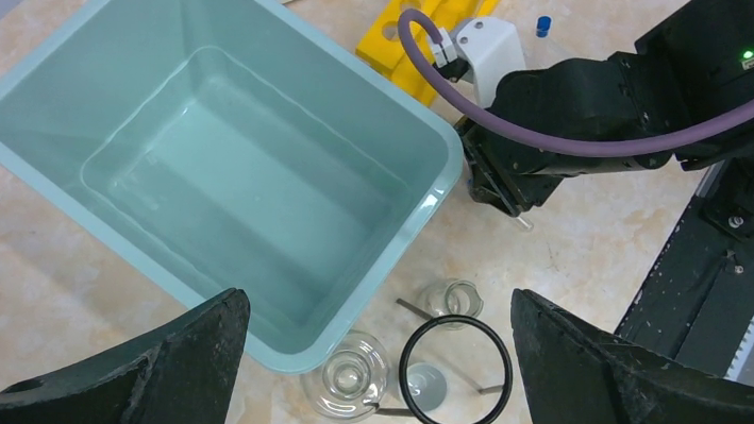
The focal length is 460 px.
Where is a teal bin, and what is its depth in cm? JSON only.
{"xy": [221, 143], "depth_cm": 46.3}
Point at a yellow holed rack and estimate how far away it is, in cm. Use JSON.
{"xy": [381, 39], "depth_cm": 40.9}
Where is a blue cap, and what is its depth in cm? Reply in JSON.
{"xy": [543, 24], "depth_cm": 44.3}
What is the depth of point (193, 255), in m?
0.434
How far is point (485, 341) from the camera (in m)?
0.453
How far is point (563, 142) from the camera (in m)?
0.238
